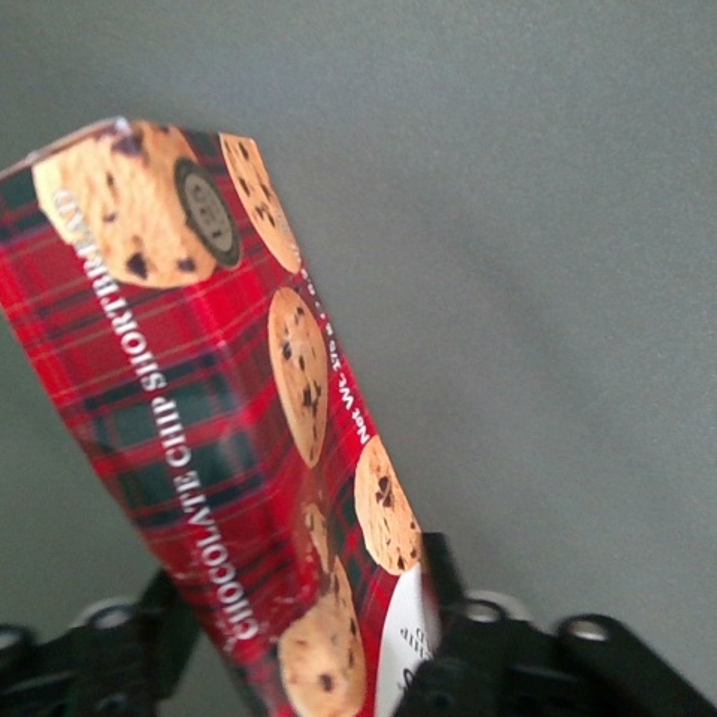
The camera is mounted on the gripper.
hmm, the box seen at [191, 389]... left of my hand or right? left
